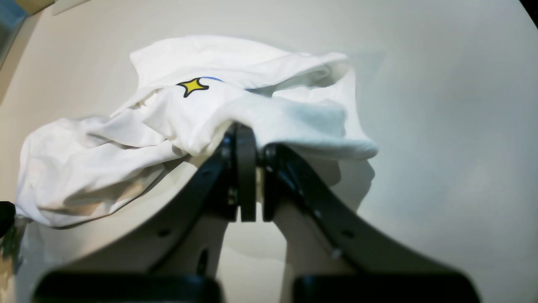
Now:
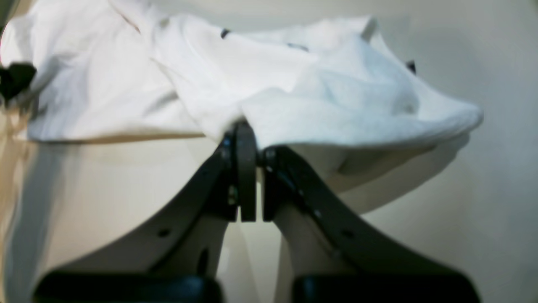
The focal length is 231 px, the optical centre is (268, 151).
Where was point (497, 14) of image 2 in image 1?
[410, 152]
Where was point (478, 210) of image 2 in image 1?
out of view
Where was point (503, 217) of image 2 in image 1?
out of view
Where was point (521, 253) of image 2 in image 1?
out of view
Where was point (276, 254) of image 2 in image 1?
out of view
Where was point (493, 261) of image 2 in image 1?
out of view
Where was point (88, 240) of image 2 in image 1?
out of view
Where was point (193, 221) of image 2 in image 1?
on the gripper
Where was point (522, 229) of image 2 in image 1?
out of view
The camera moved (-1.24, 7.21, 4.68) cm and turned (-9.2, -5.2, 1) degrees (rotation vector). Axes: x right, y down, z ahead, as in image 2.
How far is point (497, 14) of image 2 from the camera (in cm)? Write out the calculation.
Match in image 1: (410, 152)
Lens distortion: too large to triangulate
Depth ≈ 18.6 cm
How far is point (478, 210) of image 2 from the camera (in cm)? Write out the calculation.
Match in image 1: out of view, so can't triangulate
Depth ≈ 16.7 cm
